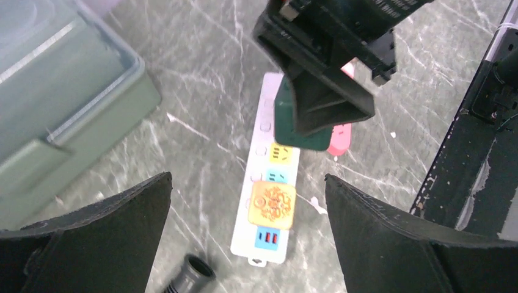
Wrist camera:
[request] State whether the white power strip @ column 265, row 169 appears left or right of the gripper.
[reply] Easy: right.
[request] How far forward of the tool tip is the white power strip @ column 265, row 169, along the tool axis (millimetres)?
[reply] 150 millimetres or so.
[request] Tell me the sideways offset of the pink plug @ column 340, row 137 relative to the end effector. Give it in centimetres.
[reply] I'd say 12.4 centimetres right.
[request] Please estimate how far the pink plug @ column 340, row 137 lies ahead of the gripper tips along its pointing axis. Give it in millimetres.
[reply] It's 176 millimetres.
